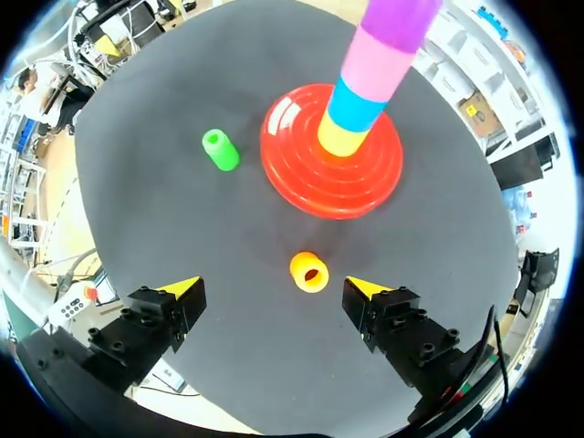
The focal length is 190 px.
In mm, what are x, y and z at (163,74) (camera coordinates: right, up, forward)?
(-217, 258, 237)

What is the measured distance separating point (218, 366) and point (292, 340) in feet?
0.351

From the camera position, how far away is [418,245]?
18.9 cm

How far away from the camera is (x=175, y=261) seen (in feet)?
0.653

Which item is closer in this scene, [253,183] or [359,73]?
[359,73]

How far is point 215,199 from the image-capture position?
0.206m

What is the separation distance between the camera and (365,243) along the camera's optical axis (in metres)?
0.193

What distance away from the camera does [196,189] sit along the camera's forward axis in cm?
20.9

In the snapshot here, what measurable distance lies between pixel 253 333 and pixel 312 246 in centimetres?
11.9

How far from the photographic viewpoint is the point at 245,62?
0.231m

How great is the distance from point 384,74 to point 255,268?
0.200 metres

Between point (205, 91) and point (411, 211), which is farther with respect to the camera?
point (205, 91)

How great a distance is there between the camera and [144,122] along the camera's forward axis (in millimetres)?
225

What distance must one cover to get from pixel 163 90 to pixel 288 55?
0.704 feet

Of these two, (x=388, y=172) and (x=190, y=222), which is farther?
(x=190, y=222)

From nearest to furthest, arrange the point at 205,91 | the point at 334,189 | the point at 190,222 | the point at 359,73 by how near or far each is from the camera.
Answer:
the point at 359,73
the point at 334,189
the point at 190,222
the point at 205,91

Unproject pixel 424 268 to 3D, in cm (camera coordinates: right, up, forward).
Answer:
(17.9, -6.9, 18.4)

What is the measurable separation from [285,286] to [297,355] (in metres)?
0.090

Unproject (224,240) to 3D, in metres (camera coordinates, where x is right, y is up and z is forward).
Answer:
(-0.061, -0.029, 0.200)

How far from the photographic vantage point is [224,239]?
0.657 feet

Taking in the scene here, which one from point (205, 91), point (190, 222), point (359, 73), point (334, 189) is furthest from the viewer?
point (205, 91)

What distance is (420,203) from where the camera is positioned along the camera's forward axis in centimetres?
19.6

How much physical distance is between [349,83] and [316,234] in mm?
145
